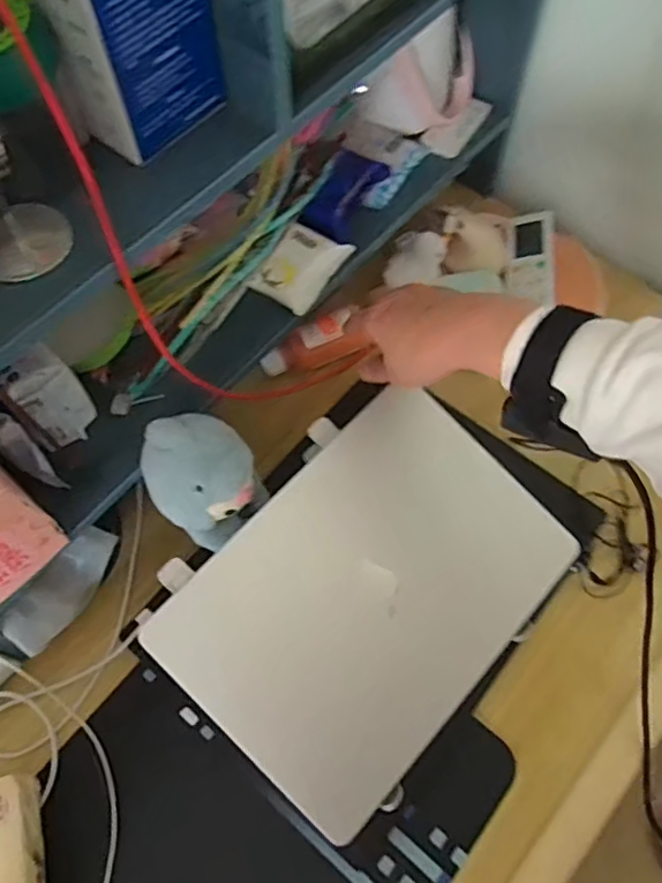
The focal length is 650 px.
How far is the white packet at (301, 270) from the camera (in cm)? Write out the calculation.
Endpoints: (248, 287), (354, 247)
Real size ≈ 10.3 cm
Size in the image = sqrt((354 - 248)^2 + (287 - 247)^2) = 113 px
Distance from the camera = focal length * real size / size in the image = 650 * 10.3 / 113 = 59.2 cm
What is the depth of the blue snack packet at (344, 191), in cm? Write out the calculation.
Endpoints: (367, 158), (319, 233)
Real size ≈ 8.3 cm
Size in the image = sqrt((367 - 319)^2 + (233 - 158)^2) = 89 px
Distance from the camera = focal length * real size / size in the image = 650 * 8.3 / 89 = 60.6 cm
